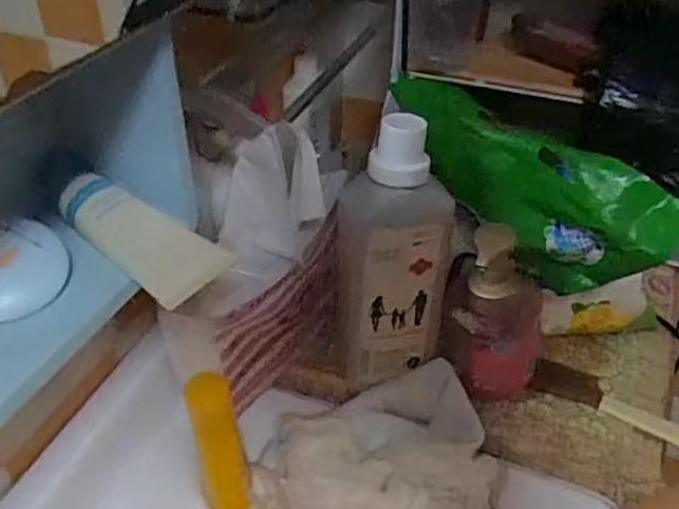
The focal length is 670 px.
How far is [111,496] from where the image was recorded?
609 millimetres

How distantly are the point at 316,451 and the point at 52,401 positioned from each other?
0.239 meters

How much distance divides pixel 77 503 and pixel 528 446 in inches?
16.22

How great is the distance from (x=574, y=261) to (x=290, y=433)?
0.306 metres

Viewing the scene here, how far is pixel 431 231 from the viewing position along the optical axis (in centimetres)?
55.7

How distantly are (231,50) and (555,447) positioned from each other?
454 millimetres

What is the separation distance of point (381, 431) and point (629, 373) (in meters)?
0.269

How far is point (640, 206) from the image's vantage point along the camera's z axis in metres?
0.565

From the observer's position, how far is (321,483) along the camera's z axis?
57.9cm

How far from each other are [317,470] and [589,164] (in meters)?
0.356

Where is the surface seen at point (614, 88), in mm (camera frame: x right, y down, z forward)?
(313, -189, 764)

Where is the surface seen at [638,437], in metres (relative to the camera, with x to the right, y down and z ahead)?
(0.281, 0.172, 0.630)

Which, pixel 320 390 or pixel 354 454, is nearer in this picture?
pixel 354 454

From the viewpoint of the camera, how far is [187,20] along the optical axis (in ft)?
1.738

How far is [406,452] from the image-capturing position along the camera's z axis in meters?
0.607

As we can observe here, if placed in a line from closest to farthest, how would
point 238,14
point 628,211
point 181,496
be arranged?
point 238,14
point 628,211
point 181,496

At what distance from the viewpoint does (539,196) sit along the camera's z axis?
23.35 inches

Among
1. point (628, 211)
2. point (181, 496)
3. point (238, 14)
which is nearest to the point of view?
point (238, 14)

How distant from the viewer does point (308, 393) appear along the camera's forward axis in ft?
2.285

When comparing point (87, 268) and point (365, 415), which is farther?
point (365, 415)

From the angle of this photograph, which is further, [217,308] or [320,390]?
[320,390]

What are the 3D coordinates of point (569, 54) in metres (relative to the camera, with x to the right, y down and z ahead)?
(0.278, -0.242, 0.809)

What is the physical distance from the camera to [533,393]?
0.669m
